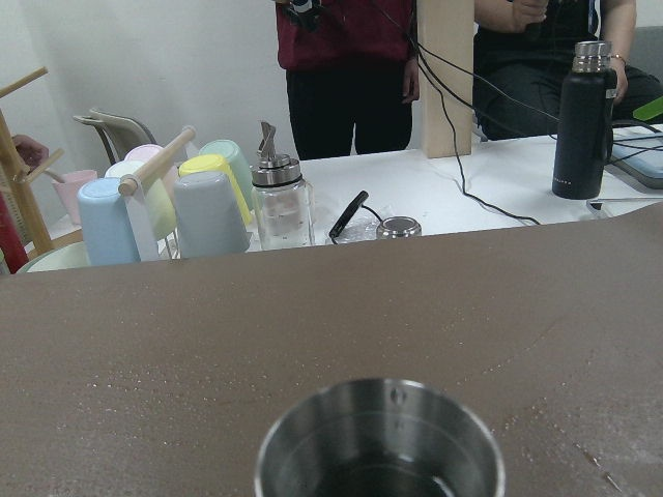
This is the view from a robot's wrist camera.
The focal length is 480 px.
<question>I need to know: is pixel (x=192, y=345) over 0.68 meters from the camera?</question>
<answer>no</answer>
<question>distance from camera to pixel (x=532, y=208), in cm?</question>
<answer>Roughly 73.6 centimeters.</answer>
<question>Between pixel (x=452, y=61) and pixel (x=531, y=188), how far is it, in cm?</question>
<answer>It's about 31.1 centimeters.</answer>
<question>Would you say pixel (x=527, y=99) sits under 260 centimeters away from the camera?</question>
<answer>yes</answer>
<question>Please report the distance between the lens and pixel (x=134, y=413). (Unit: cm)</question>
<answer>Around 27.7 centimeters.</answer>
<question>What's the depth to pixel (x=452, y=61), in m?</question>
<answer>About 0.937 meters from the camera.</answer>
